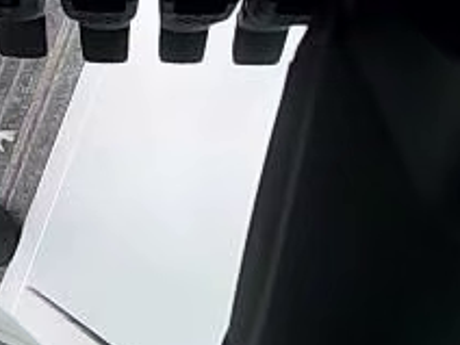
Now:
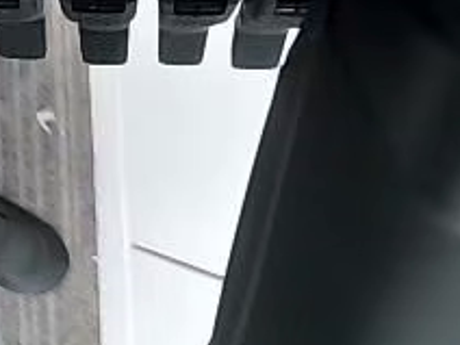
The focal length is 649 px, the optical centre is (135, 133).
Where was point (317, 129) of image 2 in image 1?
on the gripper
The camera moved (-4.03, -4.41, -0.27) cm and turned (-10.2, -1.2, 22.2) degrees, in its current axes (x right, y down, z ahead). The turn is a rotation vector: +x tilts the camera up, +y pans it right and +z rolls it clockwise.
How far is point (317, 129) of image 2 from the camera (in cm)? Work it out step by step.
Match in image 1: it moves with the camera, so can't triangulate
Depth by eye ≈ 5.7 cm
